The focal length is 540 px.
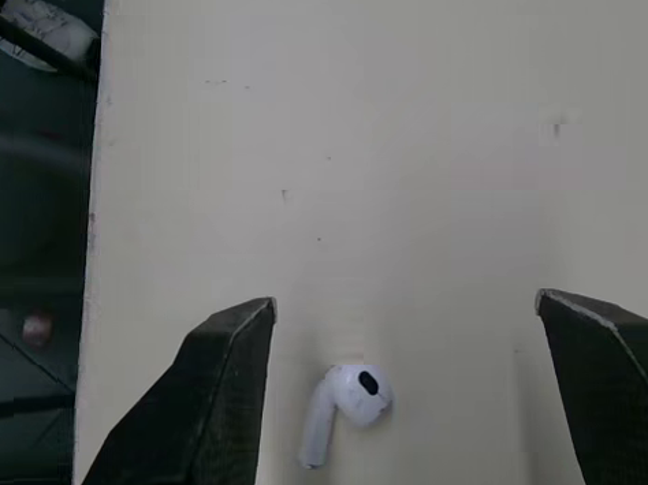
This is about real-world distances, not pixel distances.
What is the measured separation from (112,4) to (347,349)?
122mm

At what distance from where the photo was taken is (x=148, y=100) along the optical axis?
159mm

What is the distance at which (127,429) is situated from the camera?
0.212 feet

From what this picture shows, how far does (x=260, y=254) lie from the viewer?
0.491 ft

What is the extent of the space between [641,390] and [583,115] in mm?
108

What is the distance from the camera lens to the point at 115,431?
0.065m

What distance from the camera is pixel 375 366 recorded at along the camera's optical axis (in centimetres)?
14.1

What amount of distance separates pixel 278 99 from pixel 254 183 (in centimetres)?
2.6

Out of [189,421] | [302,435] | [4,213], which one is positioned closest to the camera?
[189,421]

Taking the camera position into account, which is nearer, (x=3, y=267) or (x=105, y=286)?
(x=105, y=286)

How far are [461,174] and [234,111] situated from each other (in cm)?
6.7

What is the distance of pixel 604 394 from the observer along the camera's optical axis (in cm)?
7.3

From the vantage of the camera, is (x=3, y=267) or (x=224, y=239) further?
(x=3, y=267)

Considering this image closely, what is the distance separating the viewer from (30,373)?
3.011 ft

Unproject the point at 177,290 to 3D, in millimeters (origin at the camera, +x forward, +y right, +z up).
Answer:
(150, -40, -13)

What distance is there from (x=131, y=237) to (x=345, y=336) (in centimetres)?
6.6

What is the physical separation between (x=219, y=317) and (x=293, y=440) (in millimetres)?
62

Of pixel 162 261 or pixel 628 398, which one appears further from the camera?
pixel 162 261

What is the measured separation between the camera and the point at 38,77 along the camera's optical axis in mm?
993

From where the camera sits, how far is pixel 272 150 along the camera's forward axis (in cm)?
15.4

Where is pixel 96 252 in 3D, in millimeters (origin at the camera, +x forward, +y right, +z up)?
(154, -63, -3)

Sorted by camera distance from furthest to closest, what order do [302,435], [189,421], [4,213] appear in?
[4,213]
[302,435]
[189,421]

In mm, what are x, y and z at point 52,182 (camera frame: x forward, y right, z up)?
(341, -166, 37)
